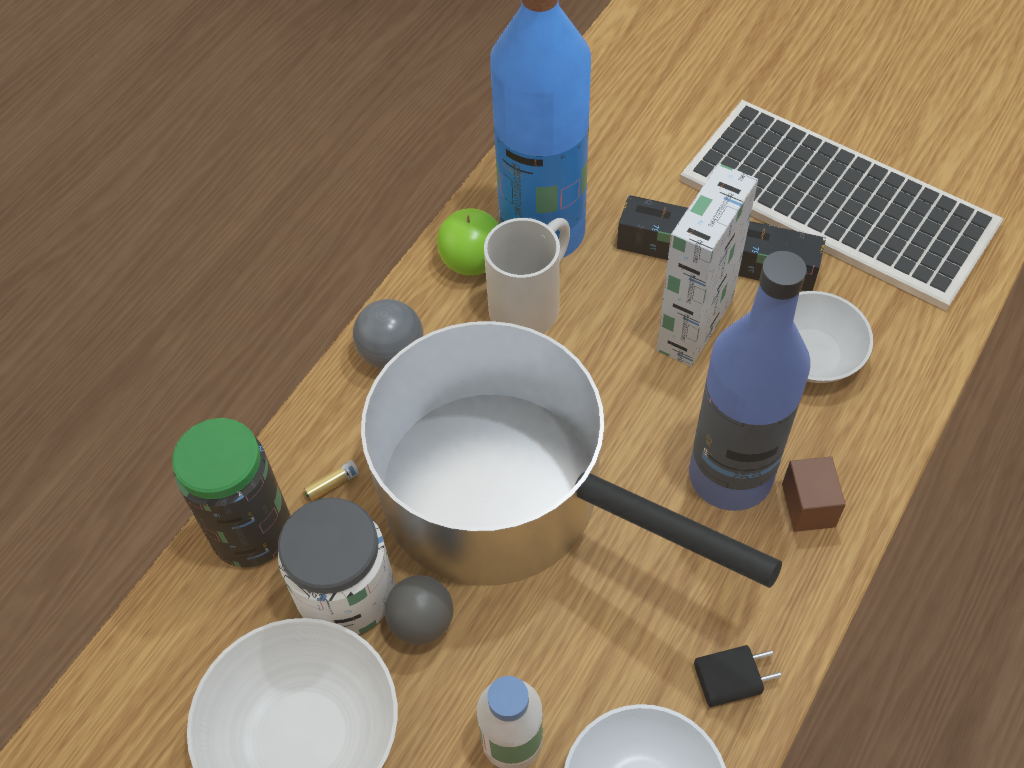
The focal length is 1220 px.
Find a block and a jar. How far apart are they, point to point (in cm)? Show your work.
Block: at (813, 494), depth ≈ 104.0 cm
Jar: at (231, 491), depth ≈ 95.5 cm
Gap in the image plane ≈ 47.5 cm
Depth gap = 104.0 - 95.5 = 8.5 cm
Straight-line distance = sqrt(gap in the image plane^2 + depth gap^2) = sqrt(47.5^2 + 8.5^2) = 48.3 cm
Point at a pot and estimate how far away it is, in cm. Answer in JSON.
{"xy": [505, 459], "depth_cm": 111.4}
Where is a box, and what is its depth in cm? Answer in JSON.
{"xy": [705, 263], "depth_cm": 103.3}
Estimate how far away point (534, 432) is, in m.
1.128
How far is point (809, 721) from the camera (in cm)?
182.4
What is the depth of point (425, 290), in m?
1.224
